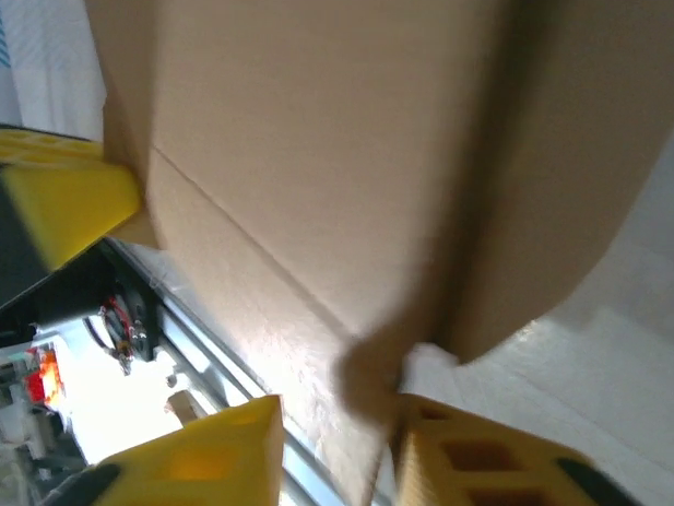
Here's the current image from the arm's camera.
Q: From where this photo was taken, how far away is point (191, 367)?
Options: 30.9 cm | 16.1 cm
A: 30.9 cm
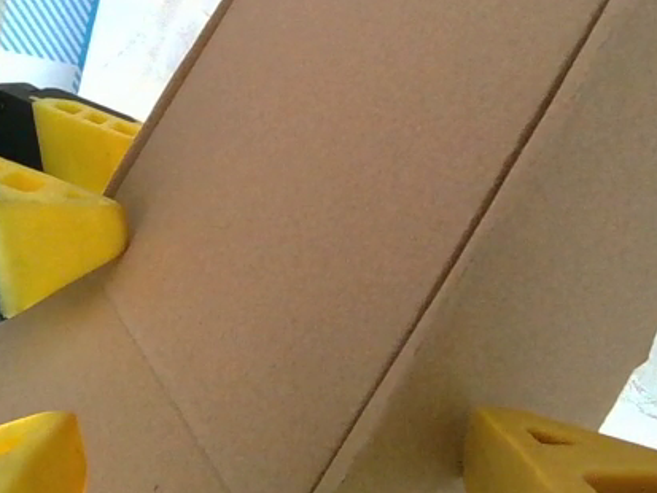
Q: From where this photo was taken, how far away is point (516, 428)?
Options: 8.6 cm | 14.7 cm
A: 8.6 cm
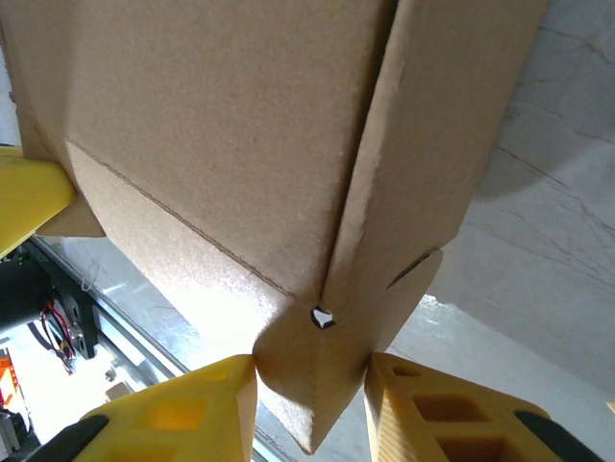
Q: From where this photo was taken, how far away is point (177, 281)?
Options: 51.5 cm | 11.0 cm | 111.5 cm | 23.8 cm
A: 11.0 cm
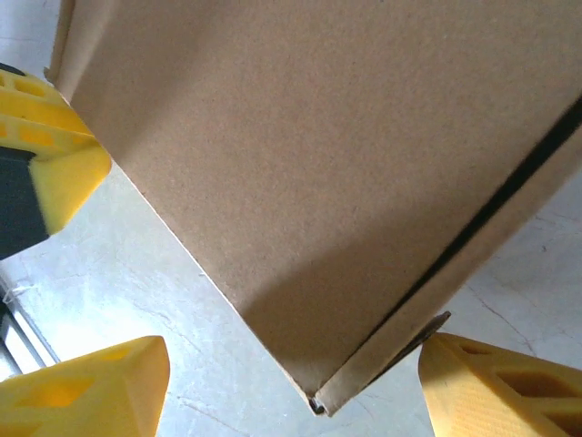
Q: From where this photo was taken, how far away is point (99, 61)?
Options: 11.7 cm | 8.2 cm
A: 11.7 cm
